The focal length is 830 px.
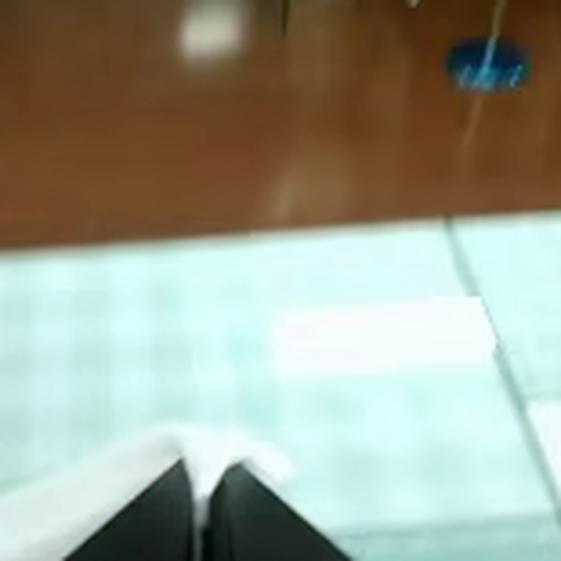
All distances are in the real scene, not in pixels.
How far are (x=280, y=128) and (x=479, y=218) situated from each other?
0.28 meters

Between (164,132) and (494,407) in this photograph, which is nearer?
(494,407)

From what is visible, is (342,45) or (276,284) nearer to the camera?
(276,284)

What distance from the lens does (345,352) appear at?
0.83 meters

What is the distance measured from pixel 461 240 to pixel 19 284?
0.49 m

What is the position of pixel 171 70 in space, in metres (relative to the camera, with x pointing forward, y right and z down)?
(1.173, -0.153, -0.296)

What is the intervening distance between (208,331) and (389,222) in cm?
27.3

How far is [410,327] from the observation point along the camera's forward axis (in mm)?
858

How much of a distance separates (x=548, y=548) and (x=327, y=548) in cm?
63.0

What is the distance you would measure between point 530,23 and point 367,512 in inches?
34.06

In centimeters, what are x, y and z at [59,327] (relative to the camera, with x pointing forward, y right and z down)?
(83.2, -22.6, 4.8)

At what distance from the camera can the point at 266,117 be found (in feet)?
3.61

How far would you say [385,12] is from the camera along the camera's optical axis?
1.29 meters

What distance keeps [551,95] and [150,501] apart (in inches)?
43.49

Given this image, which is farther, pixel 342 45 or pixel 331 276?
pixel 342 45

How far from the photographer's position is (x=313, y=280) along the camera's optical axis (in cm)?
89.4

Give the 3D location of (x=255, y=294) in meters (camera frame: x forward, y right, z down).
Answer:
(0.877, -0.027, 0.015)

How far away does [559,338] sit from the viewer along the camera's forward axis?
0.86 metres

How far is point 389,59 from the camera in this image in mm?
1199

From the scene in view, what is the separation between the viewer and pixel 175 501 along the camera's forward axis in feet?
0.53

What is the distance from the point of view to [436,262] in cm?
92.3
